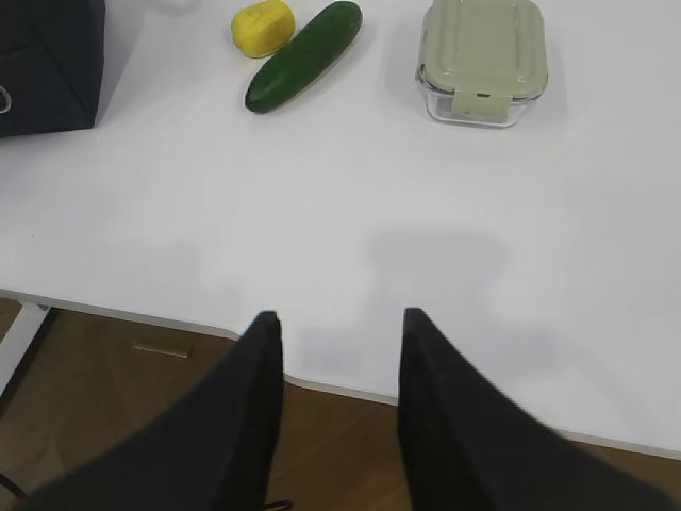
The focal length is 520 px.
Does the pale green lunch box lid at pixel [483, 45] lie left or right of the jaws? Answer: Right.
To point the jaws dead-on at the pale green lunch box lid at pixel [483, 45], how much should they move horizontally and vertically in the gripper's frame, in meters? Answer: 0.131 meters to the right and 0.036 meters up.
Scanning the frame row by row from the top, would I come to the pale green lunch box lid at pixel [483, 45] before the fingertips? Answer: Yes.
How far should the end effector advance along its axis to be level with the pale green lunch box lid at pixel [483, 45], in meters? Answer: 0.371 meters.
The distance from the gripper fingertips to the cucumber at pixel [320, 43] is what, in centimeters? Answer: 42.3 centimeters.
